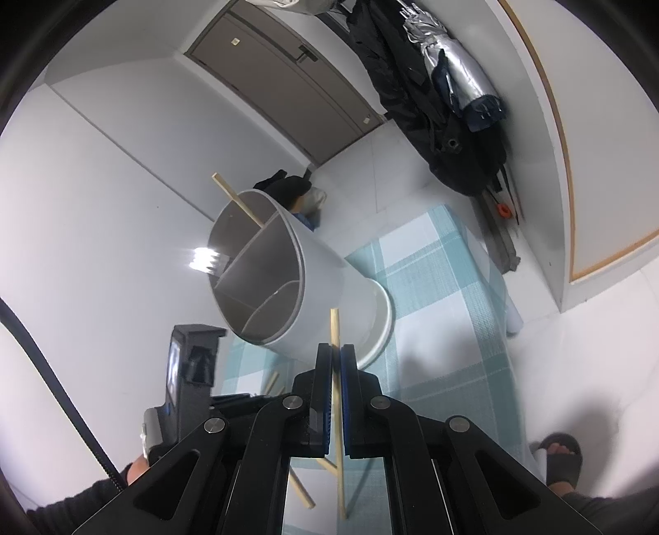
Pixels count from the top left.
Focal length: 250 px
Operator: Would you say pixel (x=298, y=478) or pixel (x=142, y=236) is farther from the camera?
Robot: pixel (x=142, y=236)
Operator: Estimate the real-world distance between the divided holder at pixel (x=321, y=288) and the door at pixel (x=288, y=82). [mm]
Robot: 2485 millimetres
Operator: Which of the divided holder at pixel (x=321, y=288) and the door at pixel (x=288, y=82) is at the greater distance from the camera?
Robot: the door
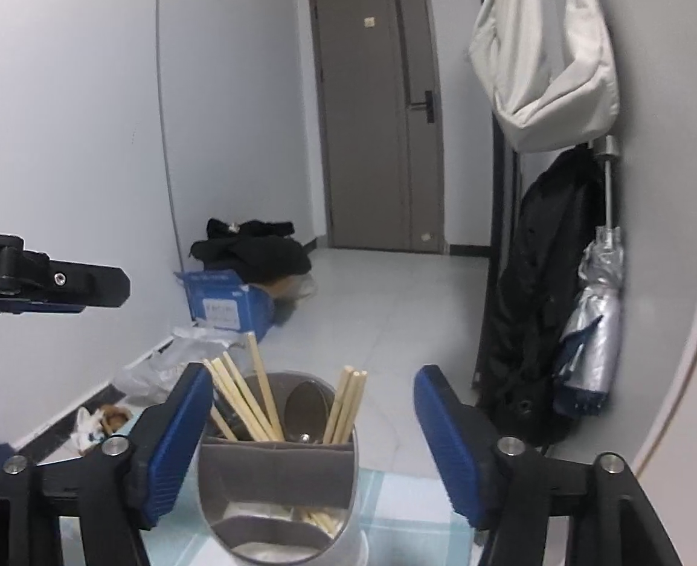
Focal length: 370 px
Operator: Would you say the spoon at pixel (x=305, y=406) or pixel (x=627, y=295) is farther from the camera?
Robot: pixel (x=627, y=295)
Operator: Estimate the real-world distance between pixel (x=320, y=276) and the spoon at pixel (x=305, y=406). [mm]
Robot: 1946 millimetres
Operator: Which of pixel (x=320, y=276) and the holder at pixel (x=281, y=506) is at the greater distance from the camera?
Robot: pixel (x=320, y=276)
